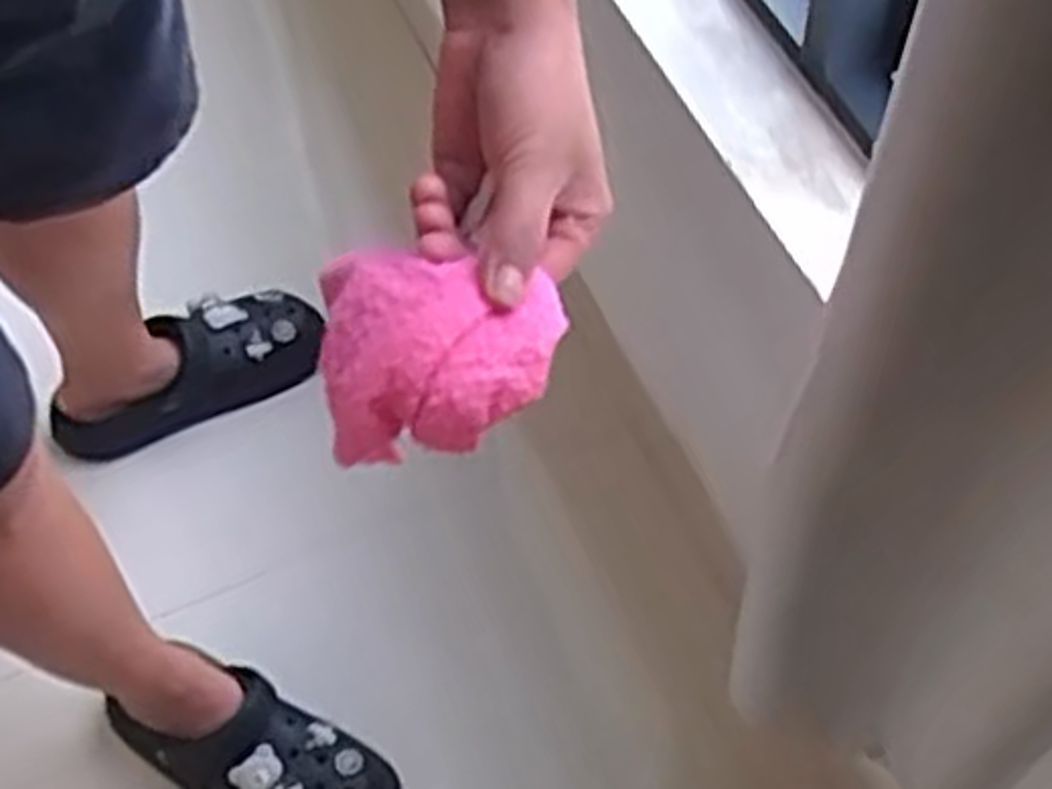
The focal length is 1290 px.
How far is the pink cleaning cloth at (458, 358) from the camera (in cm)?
49.3
